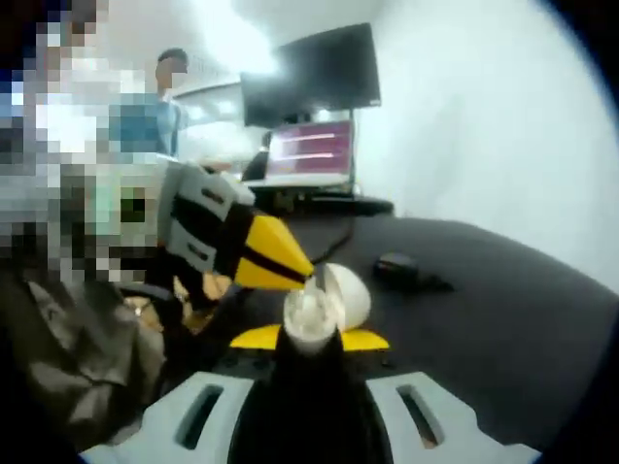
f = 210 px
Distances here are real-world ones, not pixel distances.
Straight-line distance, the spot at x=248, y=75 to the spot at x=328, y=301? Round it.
about 107 cm

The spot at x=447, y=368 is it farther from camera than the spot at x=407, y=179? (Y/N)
N

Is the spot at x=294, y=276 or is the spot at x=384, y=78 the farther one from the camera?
the spot at x=384, y=78

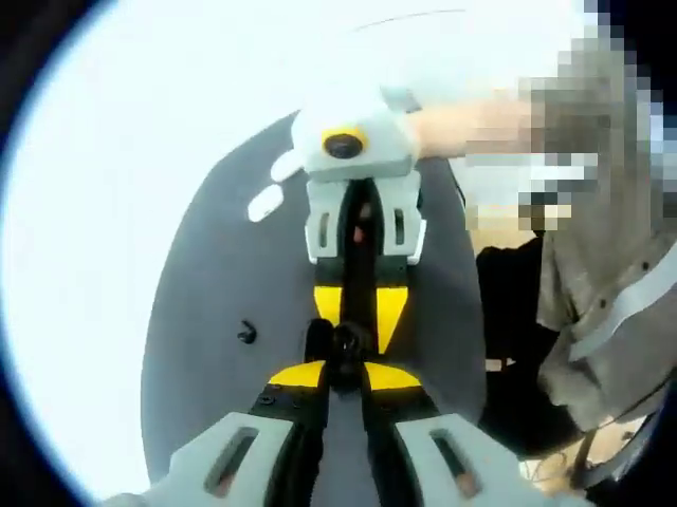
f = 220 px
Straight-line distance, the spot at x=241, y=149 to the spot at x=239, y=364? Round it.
about 62 cm

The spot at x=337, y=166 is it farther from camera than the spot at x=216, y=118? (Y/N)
N

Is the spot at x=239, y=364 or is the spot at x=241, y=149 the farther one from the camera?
the spot at x=241, y=149

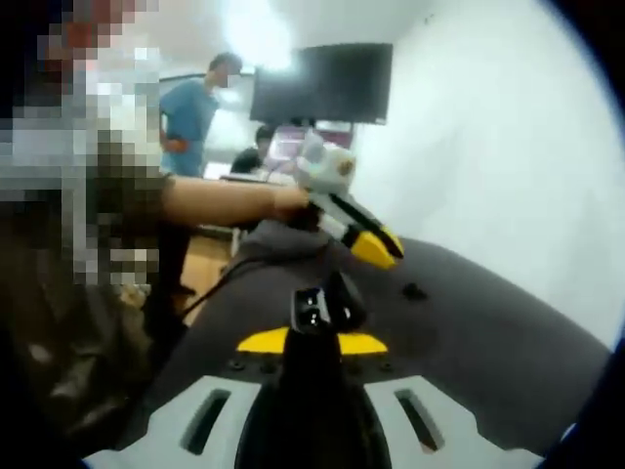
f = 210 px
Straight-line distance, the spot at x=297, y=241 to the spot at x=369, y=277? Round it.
about 17 cm

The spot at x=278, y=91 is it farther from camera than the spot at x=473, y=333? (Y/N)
Y

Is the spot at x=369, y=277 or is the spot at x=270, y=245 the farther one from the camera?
the spot at x=270, y=245

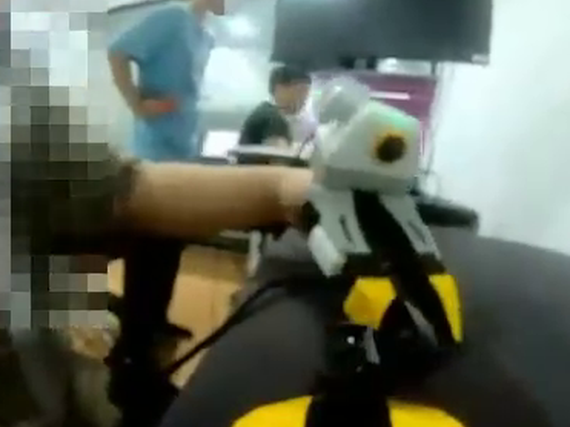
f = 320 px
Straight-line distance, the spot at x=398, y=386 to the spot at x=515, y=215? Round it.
about 109 cm

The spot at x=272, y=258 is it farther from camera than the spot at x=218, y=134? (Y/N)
N

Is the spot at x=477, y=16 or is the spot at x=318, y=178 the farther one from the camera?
the spot at x=477, y=16

